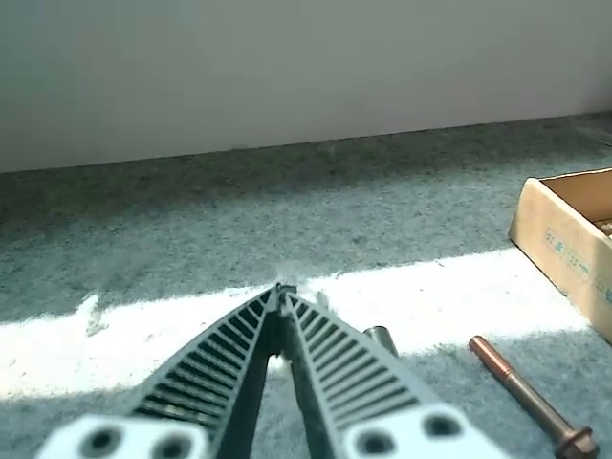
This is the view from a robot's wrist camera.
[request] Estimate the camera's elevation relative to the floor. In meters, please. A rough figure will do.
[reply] approximately 0.20 m
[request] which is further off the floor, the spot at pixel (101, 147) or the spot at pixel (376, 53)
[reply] the spot at pixel (376, 53)
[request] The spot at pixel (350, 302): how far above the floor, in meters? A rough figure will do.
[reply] approximately 0.00 m
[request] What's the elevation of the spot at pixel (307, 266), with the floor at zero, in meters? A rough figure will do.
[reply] approximately 0.00 m
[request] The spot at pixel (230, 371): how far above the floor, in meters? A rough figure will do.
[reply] approximately 0.12 m
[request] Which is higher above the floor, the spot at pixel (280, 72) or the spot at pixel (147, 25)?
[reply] the spot at pixel (147, 25)
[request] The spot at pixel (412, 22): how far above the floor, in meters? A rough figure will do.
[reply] approximately 0.11 m
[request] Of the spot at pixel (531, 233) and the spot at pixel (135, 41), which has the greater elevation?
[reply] the spot at pixel (135, 41)
